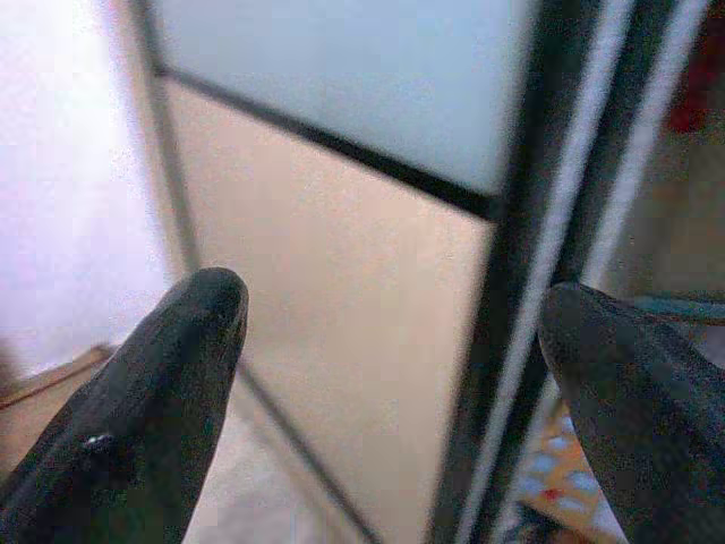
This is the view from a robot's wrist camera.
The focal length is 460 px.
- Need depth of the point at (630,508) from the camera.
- 71 mm.
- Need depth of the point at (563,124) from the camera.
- 241 mm.
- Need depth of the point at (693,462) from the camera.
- 58 mm.
